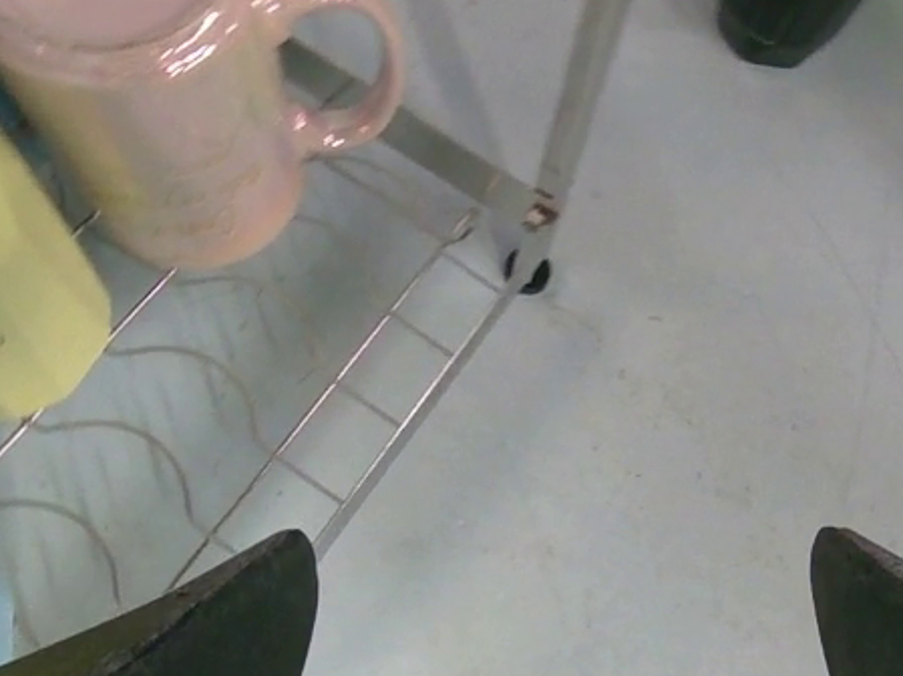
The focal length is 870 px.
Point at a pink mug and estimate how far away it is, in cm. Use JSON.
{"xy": [127, 43], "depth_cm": 24.5}
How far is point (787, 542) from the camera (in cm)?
42.1
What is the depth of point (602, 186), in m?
0.464
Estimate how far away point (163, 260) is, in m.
0.341
